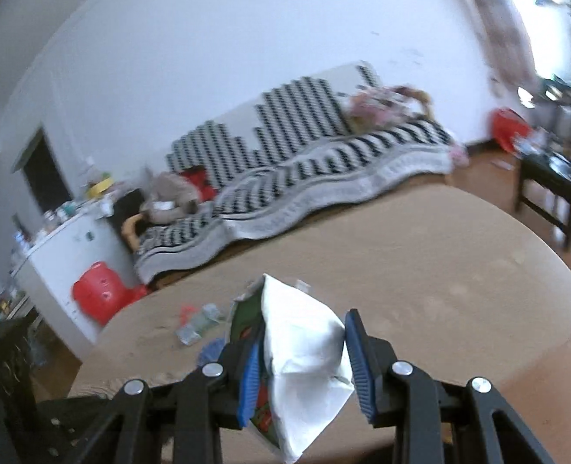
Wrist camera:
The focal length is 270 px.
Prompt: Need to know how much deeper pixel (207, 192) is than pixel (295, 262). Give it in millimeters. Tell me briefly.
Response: 927 millimetres farther.

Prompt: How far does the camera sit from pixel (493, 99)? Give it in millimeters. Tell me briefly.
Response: Close to 1494 millimetres.

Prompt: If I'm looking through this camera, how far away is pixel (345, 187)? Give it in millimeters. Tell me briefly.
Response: Maybe 1055 millimetres.

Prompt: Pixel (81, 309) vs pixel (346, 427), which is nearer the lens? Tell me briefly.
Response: Pixel (346, 427) is nearer.

